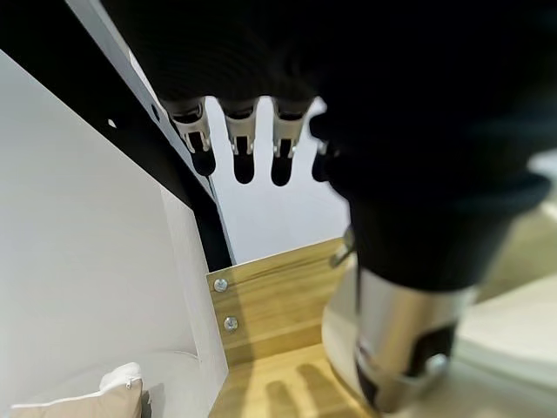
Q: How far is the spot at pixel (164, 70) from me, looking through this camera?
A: 6.0 cm
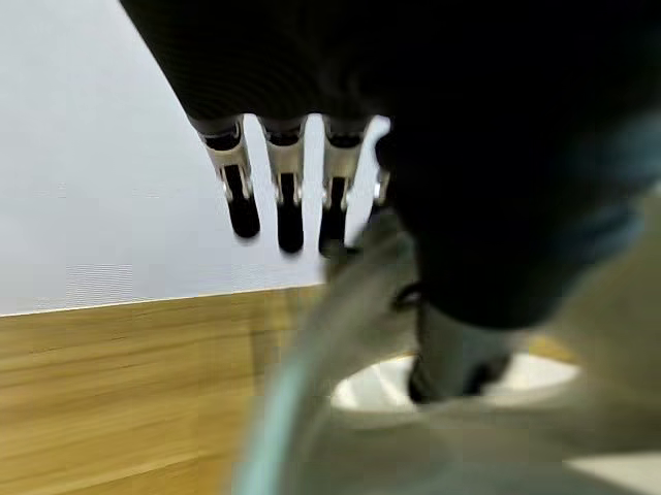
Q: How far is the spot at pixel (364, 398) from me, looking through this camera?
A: 10.5 cm
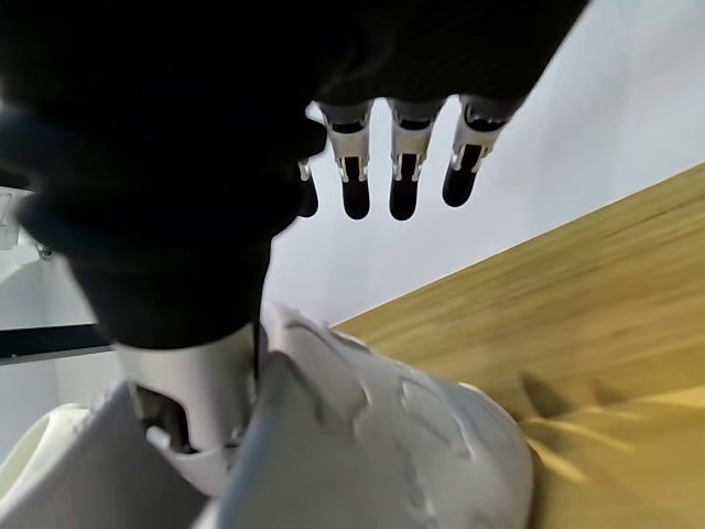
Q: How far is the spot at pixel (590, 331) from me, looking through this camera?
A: 13.4 cm
